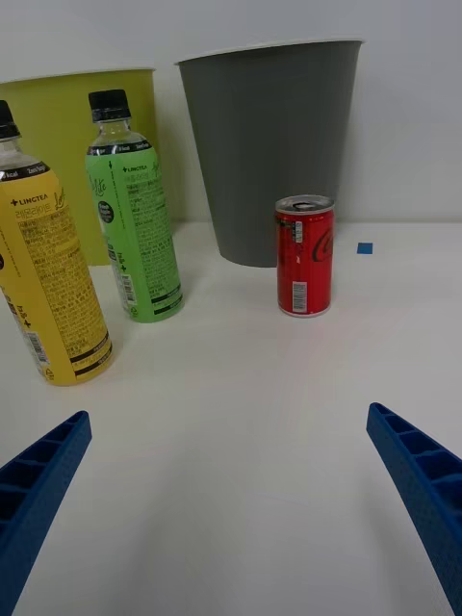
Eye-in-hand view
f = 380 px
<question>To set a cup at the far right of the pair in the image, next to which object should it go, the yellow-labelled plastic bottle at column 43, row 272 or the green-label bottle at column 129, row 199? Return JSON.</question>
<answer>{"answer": "the green-label bottle"}</answer>
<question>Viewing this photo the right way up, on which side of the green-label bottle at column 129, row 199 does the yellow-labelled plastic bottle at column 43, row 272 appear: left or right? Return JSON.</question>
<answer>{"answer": "left"}</answer>
